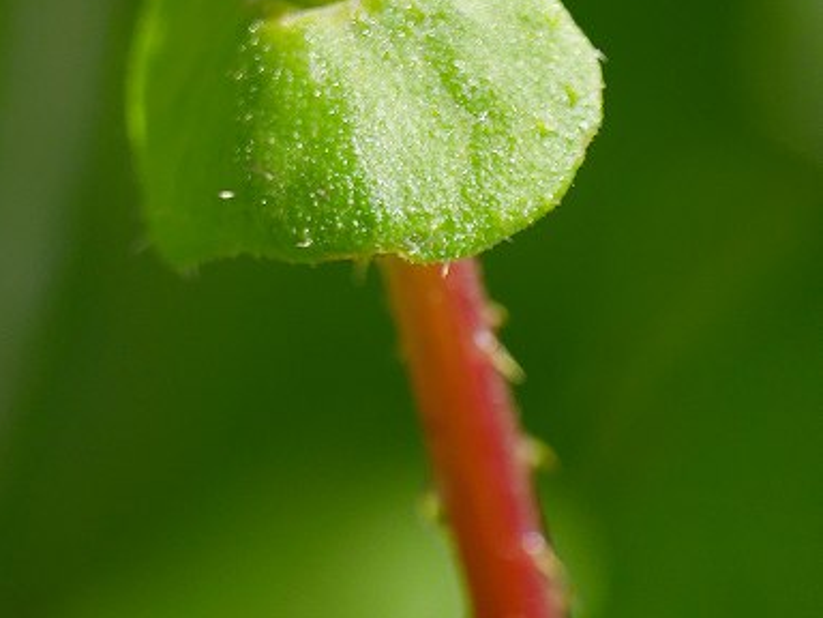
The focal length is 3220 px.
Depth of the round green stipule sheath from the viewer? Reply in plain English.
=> I'd estimate 7.5 cm.
